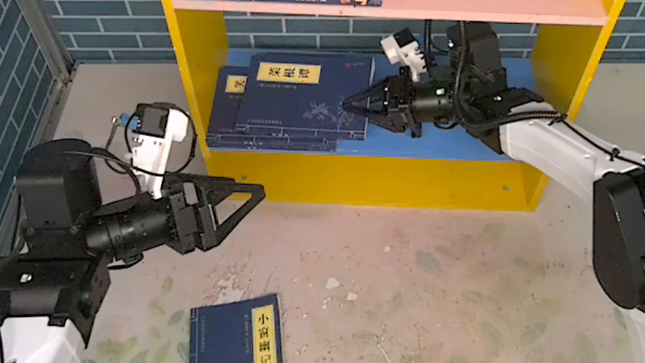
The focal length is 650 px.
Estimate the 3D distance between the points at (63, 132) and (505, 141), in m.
0.798
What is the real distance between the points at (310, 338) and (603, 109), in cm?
67.8
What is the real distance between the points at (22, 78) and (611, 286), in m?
1.024
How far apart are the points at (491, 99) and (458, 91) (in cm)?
4.6
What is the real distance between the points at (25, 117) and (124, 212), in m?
0.661
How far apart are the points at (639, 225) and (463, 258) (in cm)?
42.0
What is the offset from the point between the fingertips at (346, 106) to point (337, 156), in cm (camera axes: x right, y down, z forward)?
-1.3, 7.2, 0.8
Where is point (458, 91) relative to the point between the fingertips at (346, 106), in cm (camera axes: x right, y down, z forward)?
14.2, -1.6, -10.4
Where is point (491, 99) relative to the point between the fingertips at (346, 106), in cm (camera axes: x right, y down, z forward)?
17.7, -0.5, -13.3
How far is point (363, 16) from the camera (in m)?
0.736
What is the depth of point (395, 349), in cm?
89.3
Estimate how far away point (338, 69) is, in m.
0.950
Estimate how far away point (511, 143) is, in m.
0.755
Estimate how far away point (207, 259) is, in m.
0.979
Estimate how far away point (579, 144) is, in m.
0.667
